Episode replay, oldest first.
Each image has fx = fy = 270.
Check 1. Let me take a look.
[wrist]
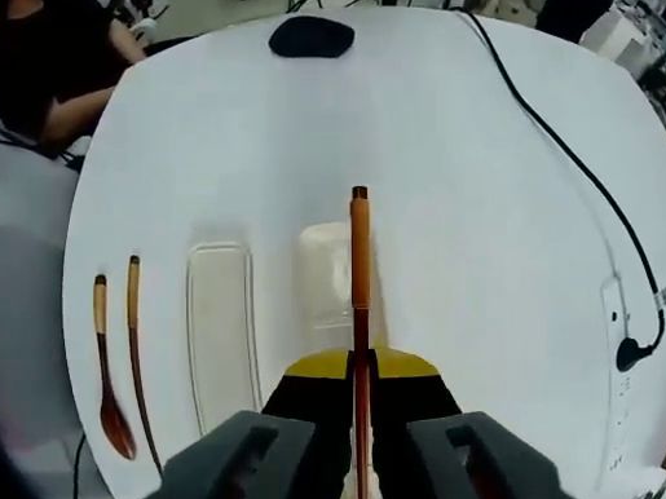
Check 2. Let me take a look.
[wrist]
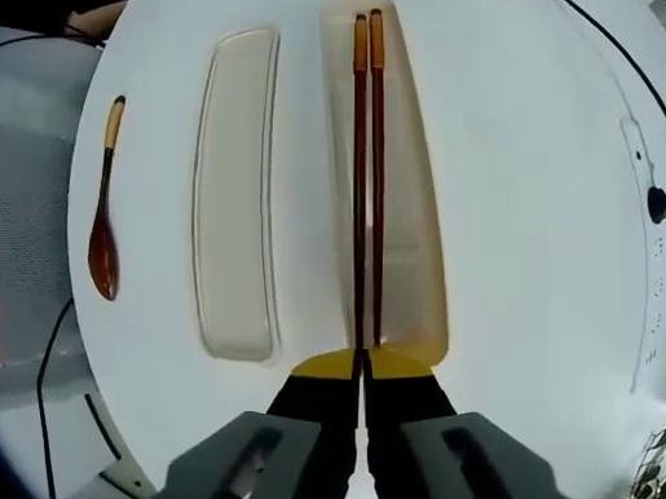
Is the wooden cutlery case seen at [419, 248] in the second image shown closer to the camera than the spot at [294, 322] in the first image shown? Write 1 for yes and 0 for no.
1
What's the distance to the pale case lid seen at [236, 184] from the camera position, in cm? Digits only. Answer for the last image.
16.1
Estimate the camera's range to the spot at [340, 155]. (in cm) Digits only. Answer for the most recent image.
15.2
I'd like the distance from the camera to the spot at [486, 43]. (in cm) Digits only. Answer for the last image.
14.1
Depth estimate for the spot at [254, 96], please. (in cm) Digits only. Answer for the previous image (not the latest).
23.9
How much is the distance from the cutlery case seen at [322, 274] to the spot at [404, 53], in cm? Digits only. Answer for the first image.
26.6
